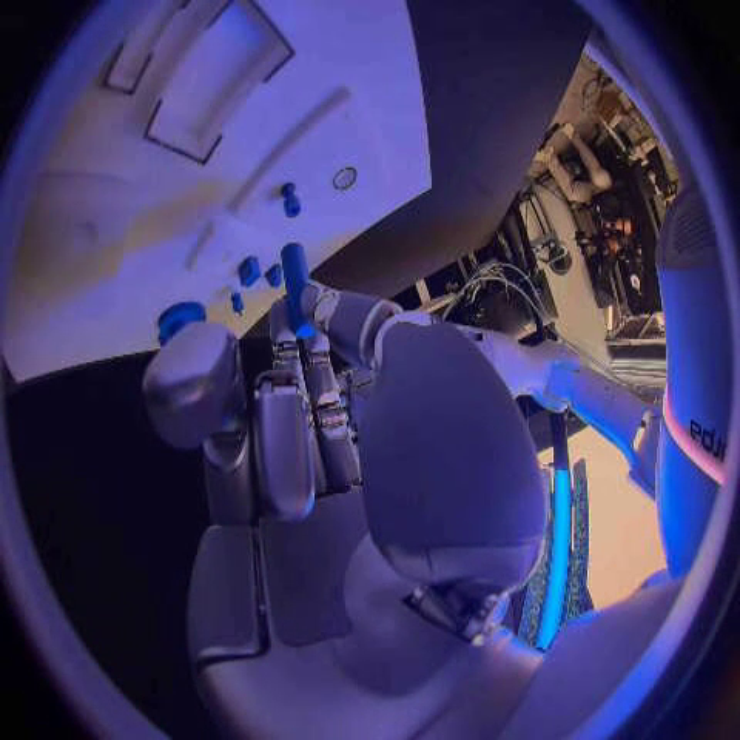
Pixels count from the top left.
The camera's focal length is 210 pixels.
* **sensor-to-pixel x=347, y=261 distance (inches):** 12.4
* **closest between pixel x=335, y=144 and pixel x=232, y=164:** pixel x=232, y=164
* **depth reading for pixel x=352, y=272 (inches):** 14.2
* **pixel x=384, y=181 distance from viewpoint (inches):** 7.1
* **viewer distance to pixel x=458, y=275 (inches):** 52.4
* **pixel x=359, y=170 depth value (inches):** 6.0
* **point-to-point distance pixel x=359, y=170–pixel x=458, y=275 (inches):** 55.6
